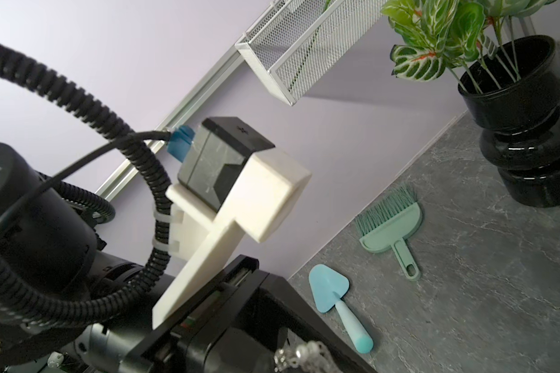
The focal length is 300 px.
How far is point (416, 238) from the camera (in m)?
0.50
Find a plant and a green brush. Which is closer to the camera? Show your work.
Plant: at (441, 9), depth ~ 31.4 cm
Green brush: at (390, 220), depth ~ 55.0 cm
Depths: 31.4 < 55.0
Answer: plant
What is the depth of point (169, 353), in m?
0.13
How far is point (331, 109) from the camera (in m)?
0.60
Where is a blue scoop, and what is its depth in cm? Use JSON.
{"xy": [330, 284], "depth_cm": 54.9}
